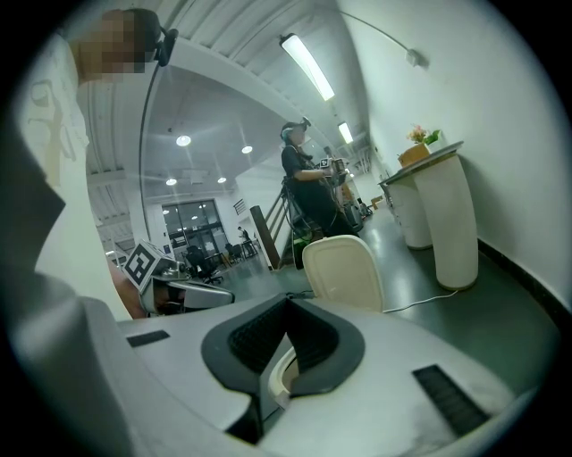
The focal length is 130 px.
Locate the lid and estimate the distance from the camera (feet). column 345, row 273, 1 ft
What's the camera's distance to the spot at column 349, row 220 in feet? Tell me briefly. It's 10 ft away.
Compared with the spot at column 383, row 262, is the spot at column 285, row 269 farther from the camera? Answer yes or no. yes
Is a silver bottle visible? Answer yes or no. no
